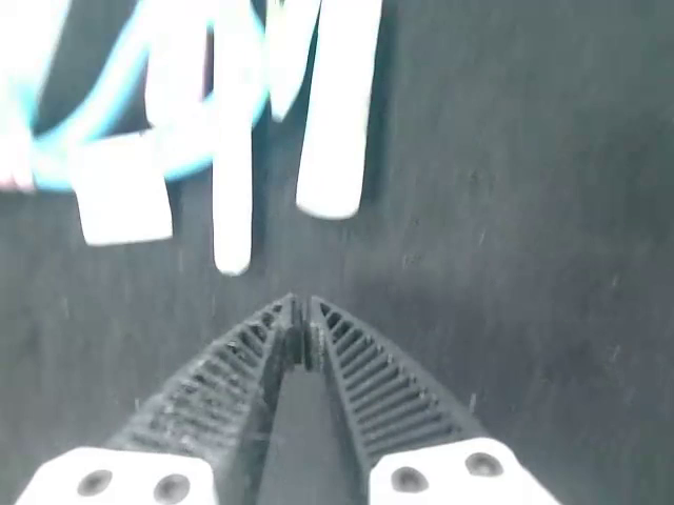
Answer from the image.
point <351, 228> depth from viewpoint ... 176 mm
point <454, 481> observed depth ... 74 mm
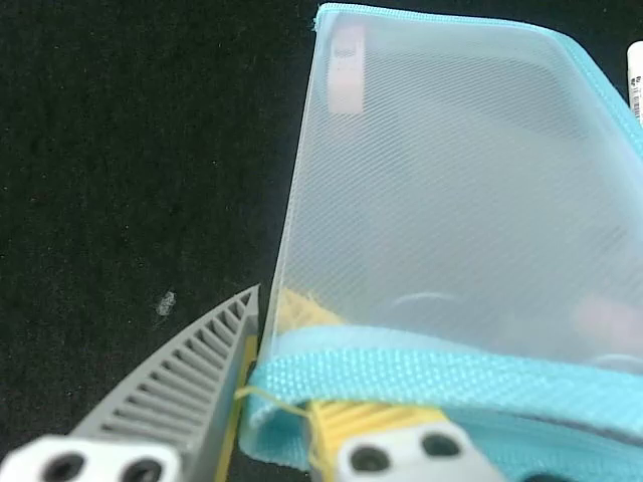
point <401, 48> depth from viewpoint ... 236 mm
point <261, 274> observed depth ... 236 mm
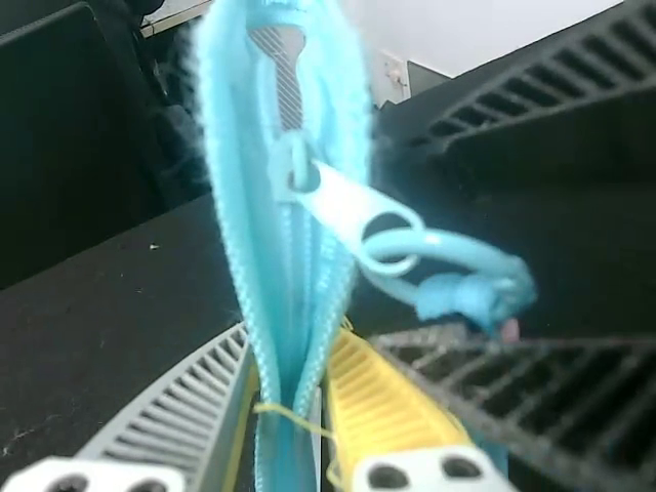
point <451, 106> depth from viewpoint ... 497 mm
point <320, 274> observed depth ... 109 mm
